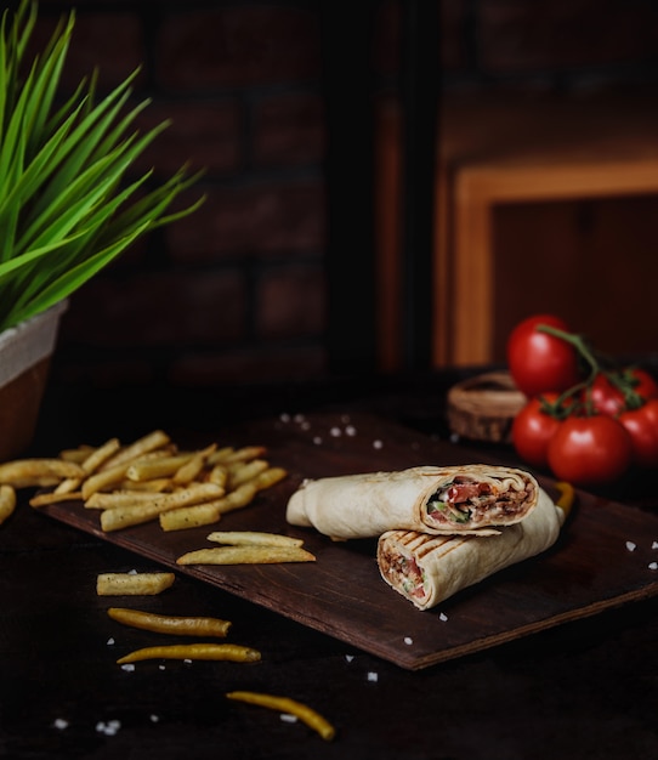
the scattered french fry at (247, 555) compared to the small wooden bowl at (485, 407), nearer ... The scattered french fry.
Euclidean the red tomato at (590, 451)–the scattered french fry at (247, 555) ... 1.0 ft.
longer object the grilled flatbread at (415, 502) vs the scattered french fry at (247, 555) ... The grilled flatbread.
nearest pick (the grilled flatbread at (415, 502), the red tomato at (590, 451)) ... The grilled flatbread.
